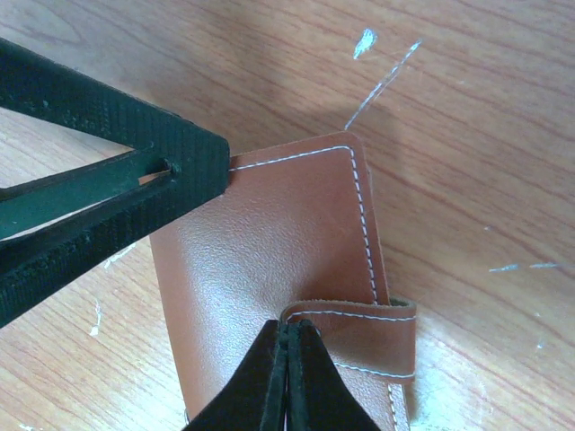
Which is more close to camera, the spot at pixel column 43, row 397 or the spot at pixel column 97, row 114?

The spot at pixel column 97, row 114.

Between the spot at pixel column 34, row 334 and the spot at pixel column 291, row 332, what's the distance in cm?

Approximately 15.3 cm.

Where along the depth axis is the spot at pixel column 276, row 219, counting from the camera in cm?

Approximately 9.9 cm.

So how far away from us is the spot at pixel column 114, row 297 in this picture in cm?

Approximately 14.6 cm.

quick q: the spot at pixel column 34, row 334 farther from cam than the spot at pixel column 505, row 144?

Yep.

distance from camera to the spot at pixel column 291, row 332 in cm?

Approximately 8.3 cm.

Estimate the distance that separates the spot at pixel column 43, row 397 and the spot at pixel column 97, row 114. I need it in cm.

Approximately 17.5 cm.

